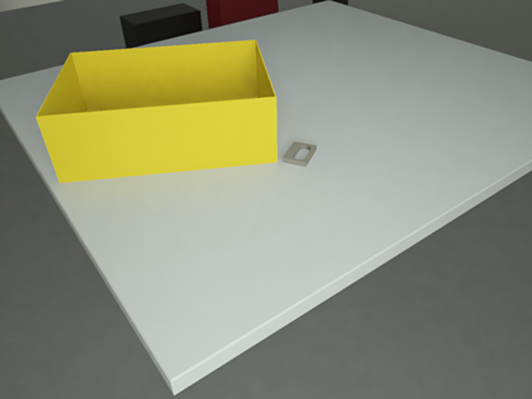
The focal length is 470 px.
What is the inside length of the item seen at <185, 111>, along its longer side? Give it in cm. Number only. 38.4
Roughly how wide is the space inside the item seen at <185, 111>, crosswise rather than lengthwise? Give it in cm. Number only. 28.2
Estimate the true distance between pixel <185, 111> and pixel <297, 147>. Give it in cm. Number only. 22.5
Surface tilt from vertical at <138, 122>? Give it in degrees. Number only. 0
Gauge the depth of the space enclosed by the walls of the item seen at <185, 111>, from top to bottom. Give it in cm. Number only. 12.8
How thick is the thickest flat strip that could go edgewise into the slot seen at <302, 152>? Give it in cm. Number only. 2.3
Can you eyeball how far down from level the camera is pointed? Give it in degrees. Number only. 38
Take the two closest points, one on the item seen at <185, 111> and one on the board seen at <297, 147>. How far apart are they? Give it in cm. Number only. 0.9
